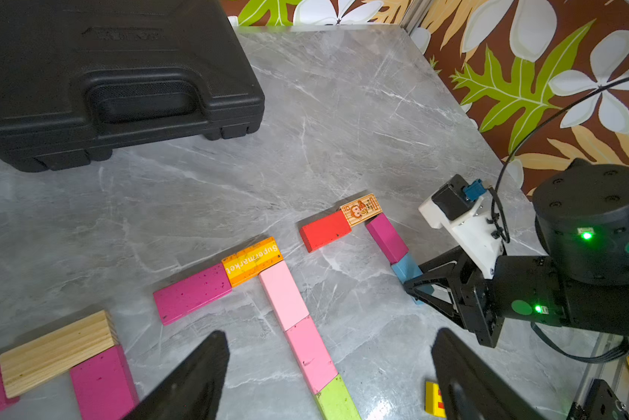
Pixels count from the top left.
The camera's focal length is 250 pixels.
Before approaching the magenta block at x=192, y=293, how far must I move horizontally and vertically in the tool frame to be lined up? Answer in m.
left 0.126 m, then down 0.087 m
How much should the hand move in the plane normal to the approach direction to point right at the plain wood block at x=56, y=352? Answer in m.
left 0.203 m, then down 0.089 m
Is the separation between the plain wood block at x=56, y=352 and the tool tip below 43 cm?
yep
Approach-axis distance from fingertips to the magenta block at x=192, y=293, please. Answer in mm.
109 mm
